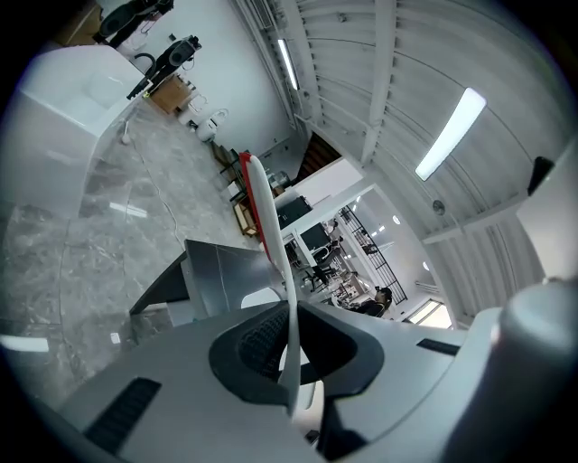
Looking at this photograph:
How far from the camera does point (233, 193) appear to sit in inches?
110.44

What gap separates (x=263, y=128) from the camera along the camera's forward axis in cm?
375.3

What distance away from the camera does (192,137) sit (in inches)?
94.77

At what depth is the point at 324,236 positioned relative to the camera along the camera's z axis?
2881 millimetres

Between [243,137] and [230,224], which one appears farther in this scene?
[243,137]

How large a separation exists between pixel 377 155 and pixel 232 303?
3.07 m

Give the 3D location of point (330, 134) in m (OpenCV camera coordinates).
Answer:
(0.979, -2.439, 2.837)

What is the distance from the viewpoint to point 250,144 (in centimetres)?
405.5

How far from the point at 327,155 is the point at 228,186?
2.74m

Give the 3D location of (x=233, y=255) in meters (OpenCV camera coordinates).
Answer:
(-0.210, 0.079, 0.475)

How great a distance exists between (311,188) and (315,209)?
0.92 m

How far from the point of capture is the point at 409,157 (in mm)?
1501

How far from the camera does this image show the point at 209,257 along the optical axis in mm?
355

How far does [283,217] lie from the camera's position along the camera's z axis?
3078mm

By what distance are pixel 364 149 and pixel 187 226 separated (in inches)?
118.56

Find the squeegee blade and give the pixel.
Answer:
[265, 226]

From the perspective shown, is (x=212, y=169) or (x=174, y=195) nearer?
(x=174, y=195)

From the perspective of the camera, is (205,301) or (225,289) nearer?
(205,301)
